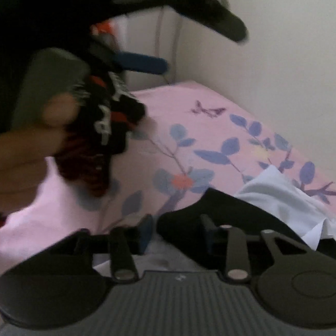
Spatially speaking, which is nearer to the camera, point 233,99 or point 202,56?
point 233,99

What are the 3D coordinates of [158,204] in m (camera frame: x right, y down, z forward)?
(-0.011, 0.041, 0.215)

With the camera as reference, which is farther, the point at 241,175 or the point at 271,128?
the point at 271,128

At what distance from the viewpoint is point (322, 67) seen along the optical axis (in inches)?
8.69

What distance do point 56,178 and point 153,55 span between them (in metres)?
0.473

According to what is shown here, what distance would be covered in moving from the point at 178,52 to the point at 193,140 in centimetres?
41.4

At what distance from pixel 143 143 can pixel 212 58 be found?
37.8 centimetres

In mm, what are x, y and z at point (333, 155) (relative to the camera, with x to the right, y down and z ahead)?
(304, -26, 256)

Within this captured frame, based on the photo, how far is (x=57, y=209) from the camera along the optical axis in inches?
8.07

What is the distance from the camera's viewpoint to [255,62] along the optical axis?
36.1cm

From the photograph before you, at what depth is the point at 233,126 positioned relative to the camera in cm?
34.1

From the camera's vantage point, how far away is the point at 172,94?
0.421 metres

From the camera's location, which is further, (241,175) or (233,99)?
(233,99)

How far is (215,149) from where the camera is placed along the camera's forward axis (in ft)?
0.939

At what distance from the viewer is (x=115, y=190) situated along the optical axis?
228 millimetres

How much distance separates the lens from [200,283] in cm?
5.1

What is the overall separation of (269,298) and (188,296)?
0.078ft
